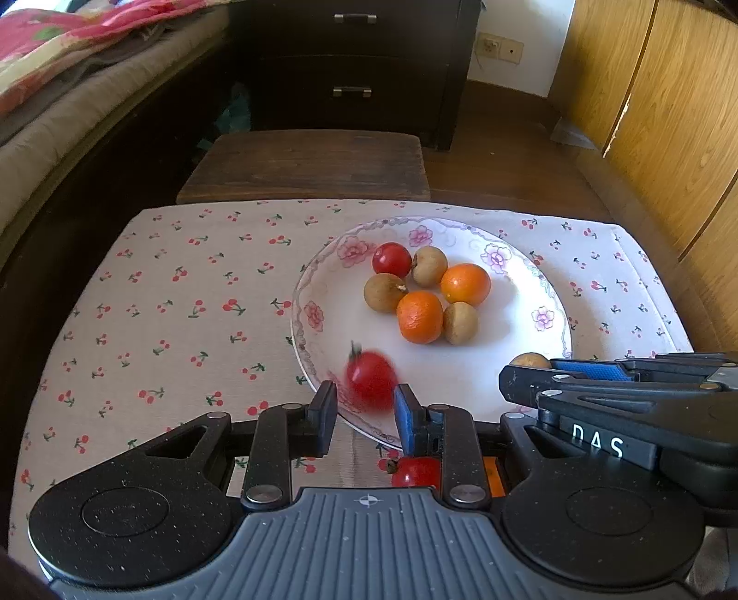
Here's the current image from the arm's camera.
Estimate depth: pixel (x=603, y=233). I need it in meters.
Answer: The camera is 0.322 m from pixel (x=603, y=233).
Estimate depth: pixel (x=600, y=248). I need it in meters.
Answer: The camera is 0.309 m from pixel (x=600, y=248).
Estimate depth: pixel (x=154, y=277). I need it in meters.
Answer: The camera is 0.261 m from pixel (x=154, y=277).
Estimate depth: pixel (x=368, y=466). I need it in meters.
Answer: The camera is 0.187 m from pixel (x=368, y=466).
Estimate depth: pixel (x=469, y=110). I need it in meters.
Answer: The camera is 1.079 m from pixel (x=469, y=110).
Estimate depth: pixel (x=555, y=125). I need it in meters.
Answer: The camera is 1.014 m from pixel (x=555, y=125).
